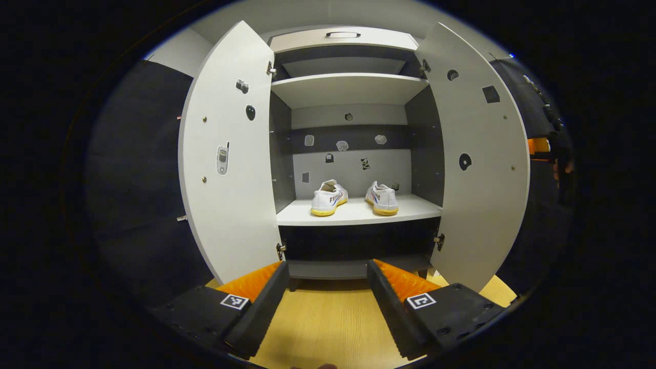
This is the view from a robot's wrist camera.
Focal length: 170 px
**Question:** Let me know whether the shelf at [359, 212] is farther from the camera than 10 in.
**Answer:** yes

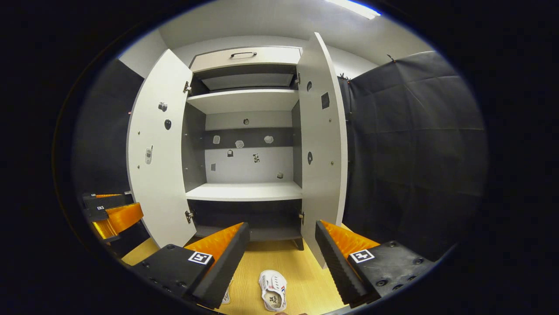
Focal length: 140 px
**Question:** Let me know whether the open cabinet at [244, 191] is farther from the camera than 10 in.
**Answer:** yes

